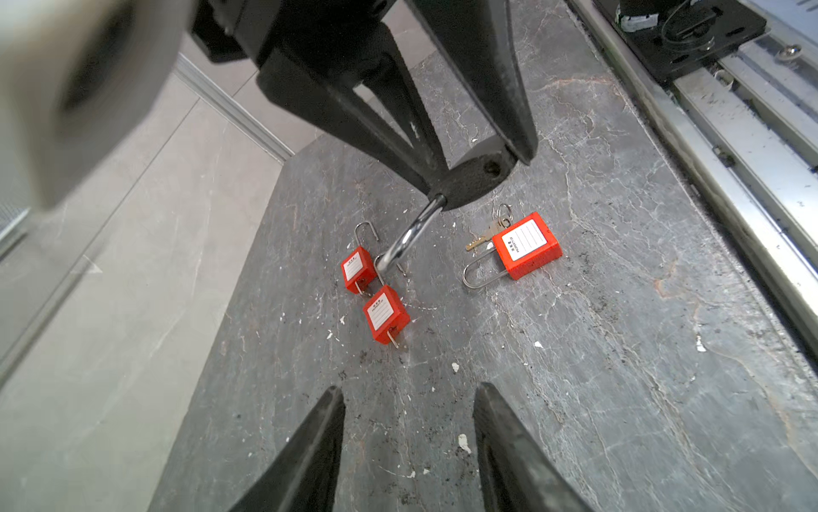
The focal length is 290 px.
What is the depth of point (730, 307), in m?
0.170
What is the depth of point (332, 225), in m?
0.495
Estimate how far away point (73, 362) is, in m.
0.417
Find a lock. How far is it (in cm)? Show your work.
Location: (526, 246)
Endpoints: (464, 283), (550, 232)
Size in the image = sqrt((550 - 464)^2 + (283 - 232)^2) = 100 px
True size: about 9.1 cm
Distance = focal length * true size / size in the image = 290 * 9.1 / 100 = 26.4 cm
